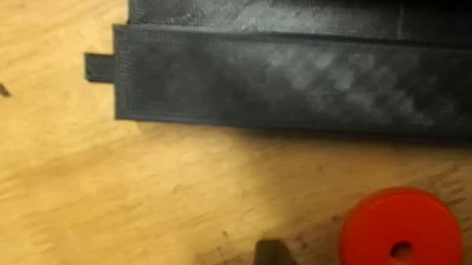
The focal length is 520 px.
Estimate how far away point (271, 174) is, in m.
0.16
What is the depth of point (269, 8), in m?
0.14
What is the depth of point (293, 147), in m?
0.16
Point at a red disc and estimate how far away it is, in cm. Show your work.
Location: (401, 236)
Opposite edges: (339, 247), (462, 247)
Apparent size = 462 − 339 = 123 px
Actual size ≈ 3.6 cm
Distance = focal length × actual size / apparent size = 520 × 3.6 / 123 = 15.2 cm
